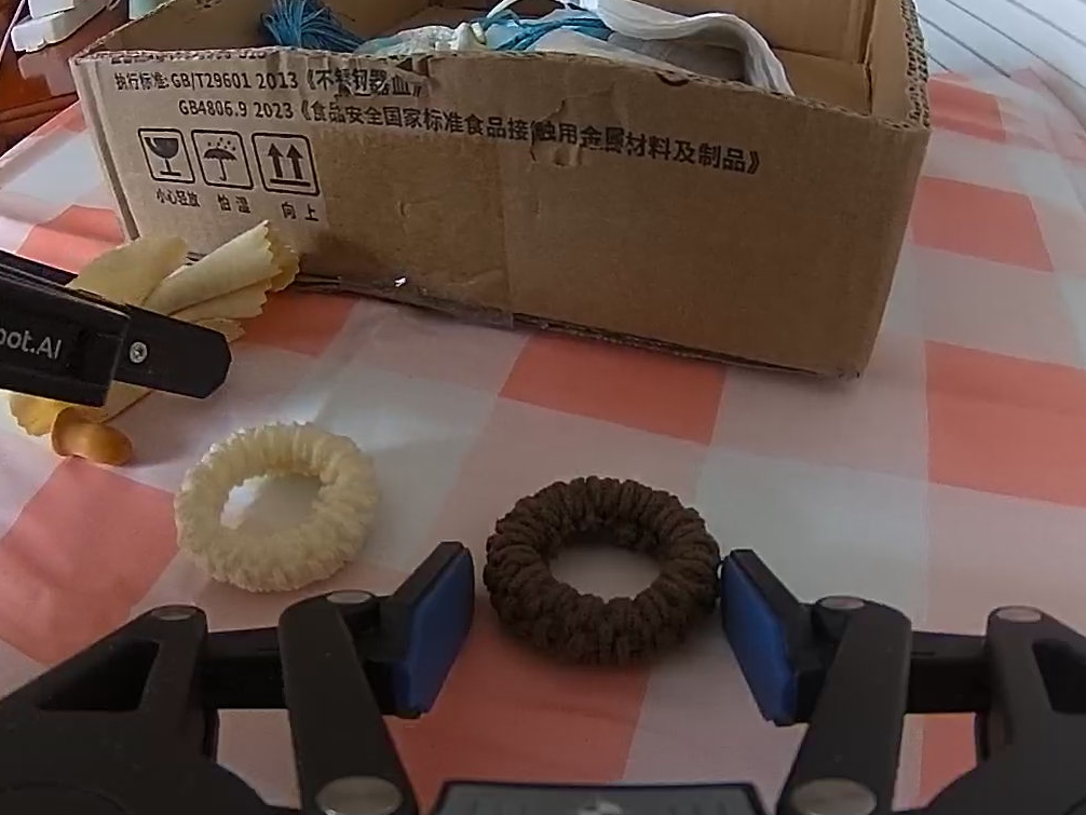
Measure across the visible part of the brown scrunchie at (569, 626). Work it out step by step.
True span: about 3.7 cm
Edge pixels: (598, 663), (604, 478)
Span in pixels = sqrt((604 - 598)^2 + (663 - 478)^2) = 185 px
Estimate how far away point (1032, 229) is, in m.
0.280
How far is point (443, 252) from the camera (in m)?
0.215
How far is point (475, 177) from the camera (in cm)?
19.6
